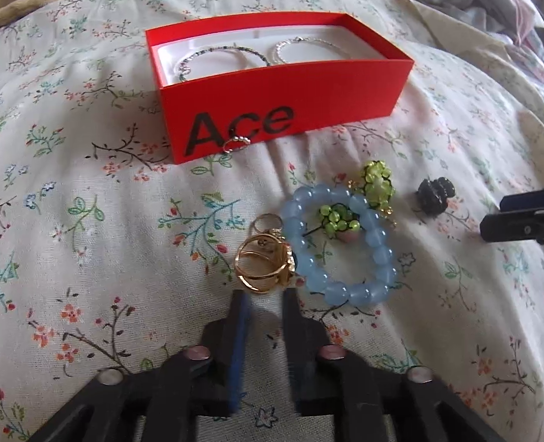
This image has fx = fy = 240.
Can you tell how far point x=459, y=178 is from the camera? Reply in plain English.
The distance between the lens and point x=459, y=178 is 0.190 metres.

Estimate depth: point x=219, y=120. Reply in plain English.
The camera's distance to point x=219, y=120 comes out to 0.152 metres.

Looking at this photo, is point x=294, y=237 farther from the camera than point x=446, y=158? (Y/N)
N

